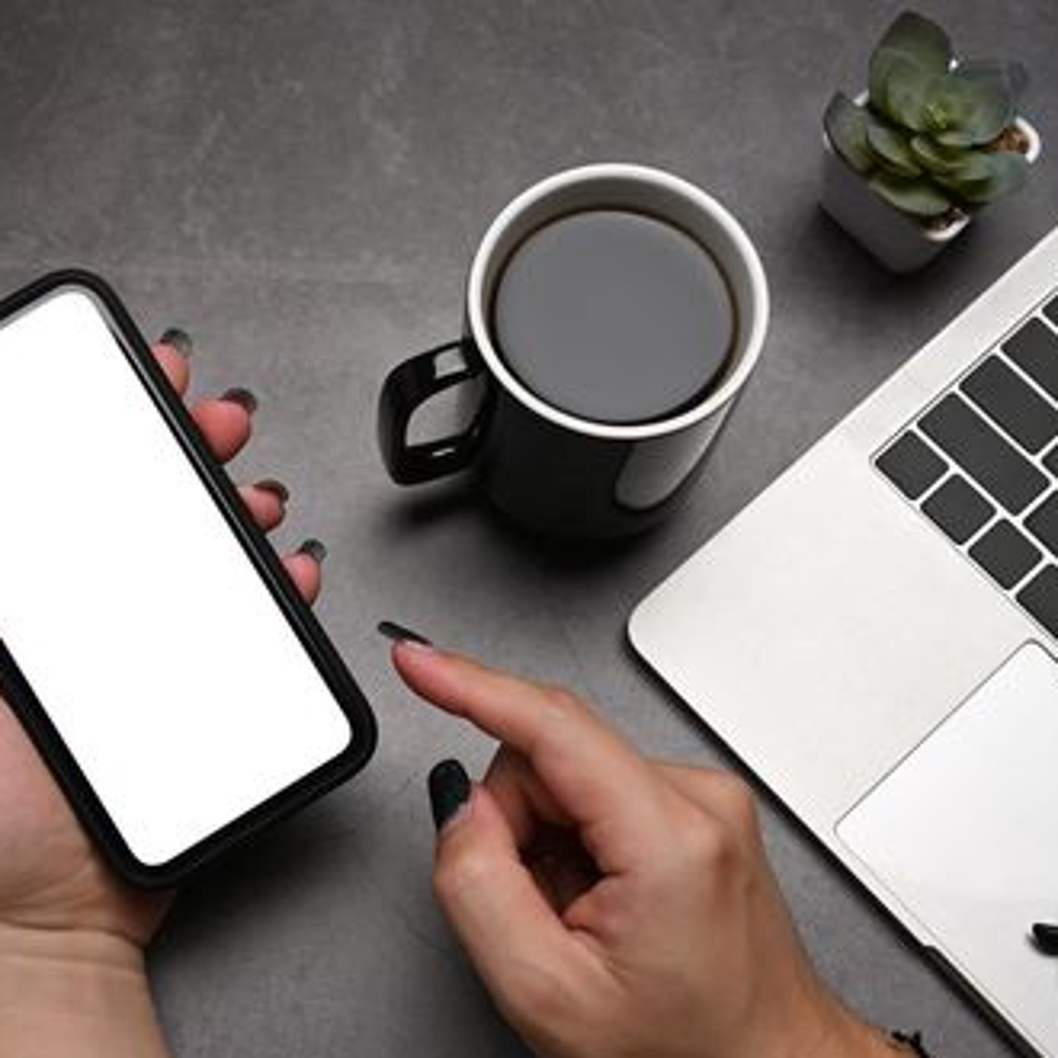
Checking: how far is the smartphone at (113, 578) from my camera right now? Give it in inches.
That's 21.2 inches.
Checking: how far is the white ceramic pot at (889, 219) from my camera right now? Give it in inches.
That's 23.0 inches.
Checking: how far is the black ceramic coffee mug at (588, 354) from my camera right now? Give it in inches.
That's 20.9 inches.
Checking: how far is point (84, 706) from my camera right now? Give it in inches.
That's 21.0 inches.
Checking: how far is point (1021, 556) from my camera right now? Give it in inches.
That's 22.8 inches.
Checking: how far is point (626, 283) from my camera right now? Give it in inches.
That's 21.0 inches.
